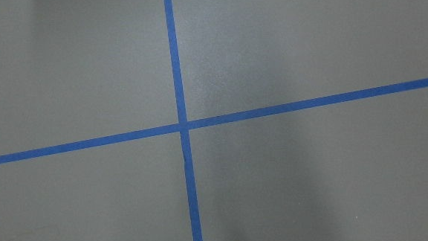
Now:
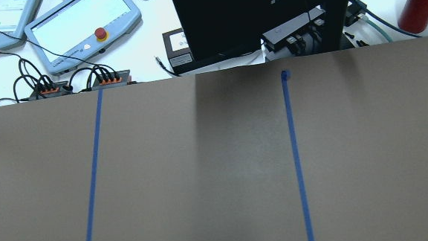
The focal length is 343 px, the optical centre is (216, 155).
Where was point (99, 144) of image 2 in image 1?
out of view
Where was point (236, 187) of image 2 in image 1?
[85, 43]
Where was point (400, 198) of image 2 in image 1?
[302, 39]
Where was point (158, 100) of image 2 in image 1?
out of view
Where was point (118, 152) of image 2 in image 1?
out of view
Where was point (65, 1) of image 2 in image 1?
out of view
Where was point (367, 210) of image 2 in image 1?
[258, 57]
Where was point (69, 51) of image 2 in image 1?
out of view
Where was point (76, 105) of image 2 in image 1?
out of view
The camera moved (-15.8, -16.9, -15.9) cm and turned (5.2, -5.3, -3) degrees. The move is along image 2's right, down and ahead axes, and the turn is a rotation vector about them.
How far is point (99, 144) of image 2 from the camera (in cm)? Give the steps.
Same point in image 1: out of view, so can't triangulate
Depth ~ 71.7 cm
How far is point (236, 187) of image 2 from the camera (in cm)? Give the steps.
Same point in image 1: (85, 43)
Lens distortion: small
Corrected for the turn = (85, 43) rotated by (-5.2, 5.3, 3) degrees = (128, 74)
Disparity in y = 74 - 187 = -113 px
Pixels from centre = 74 - 155 = -81 px
Depth = (focal length * move down - pixels from centre * move ahead) / disparity = (343 * (-16.9) - (-81) * (-15.9)) / (-113) = (-5796.7 - 1287.9) / (-113) = -7084.6 / (-113) = 62.7 cm
